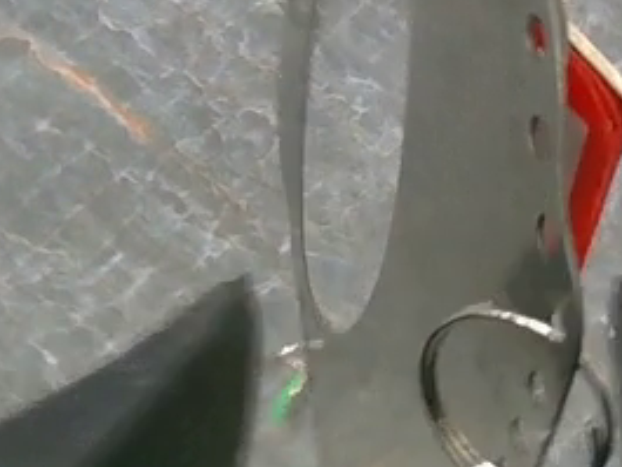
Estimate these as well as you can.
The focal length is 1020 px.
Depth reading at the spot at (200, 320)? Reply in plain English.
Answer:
Looks like 12.8 cm.
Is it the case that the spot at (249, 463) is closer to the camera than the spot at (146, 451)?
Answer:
no
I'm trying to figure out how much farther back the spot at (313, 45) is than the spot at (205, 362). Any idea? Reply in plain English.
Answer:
Estimated 32.3 cm.
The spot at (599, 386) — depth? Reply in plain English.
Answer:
38.2 cm from the camera.
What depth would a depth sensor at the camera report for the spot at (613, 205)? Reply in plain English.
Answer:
Estimated at 41.3 cm.
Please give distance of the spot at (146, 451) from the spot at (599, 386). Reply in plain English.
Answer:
I'd say 31.3 cm.
